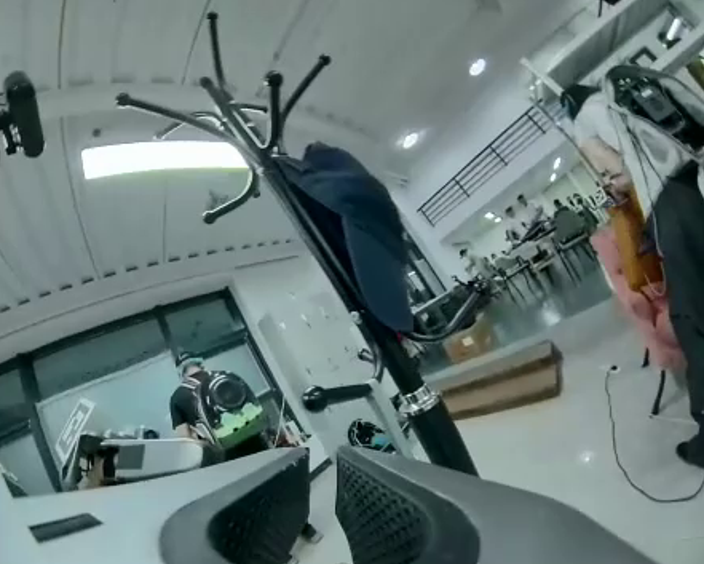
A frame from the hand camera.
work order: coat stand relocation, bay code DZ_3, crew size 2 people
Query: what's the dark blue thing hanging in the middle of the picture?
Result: it looks like a navy cap hanging on the stand.
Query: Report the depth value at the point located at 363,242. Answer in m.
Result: It's 0.24 metres away.
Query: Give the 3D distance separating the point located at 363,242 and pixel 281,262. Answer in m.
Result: Straight line: 3.34 metres.
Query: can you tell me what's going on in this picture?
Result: it's a tilted view past two dark gripper jaws of a bright indoor space, with a dark coat stand holding a navy cap, people wearing backpacks nearby and others around tables in the back.
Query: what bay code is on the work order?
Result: DZ_3
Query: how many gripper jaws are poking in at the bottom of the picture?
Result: there are two gripper jaws.
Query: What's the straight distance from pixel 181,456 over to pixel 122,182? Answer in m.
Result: ~2.13 metres
